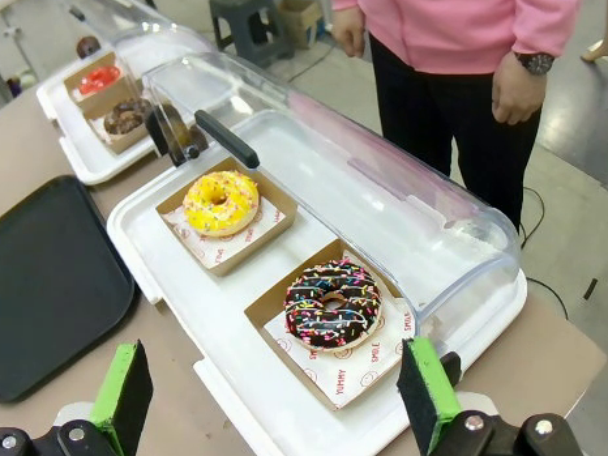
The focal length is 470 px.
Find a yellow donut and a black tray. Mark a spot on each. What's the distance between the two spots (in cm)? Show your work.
Yellow donut: at (221, 201), depth ≈ 58.0 cm
Black tray: at (47, 286), depth ≈ 57.6 cm
Gap in the image plane ≈ 27.5 cm
Depth gap = 58.0 − 57.6 = 0.4 cm
Distance = √(gap in the image plane² + depth gap²) = √(27.5² + 0.4²) = 27.5 cm
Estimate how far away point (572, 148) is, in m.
1.725
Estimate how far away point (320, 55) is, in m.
2.564
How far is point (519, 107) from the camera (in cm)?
70.3
